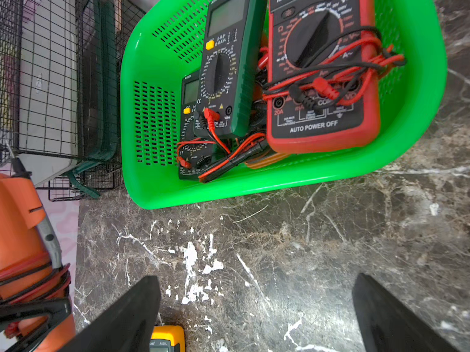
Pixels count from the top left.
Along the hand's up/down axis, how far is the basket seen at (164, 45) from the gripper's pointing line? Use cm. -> Should be 10.8 cm up.
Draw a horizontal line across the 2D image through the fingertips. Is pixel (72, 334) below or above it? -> Pixel (72, 334) appears below the fingertips in the 2D image.
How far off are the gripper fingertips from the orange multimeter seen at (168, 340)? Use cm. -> Estimated at 34.6 cm.
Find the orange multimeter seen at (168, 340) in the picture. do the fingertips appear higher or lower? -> The fingertips are higher in the picture.
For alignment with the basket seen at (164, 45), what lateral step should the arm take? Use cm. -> That's 15.1 cm left.
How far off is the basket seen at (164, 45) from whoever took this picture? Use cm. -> Maybe 33.6 cm.
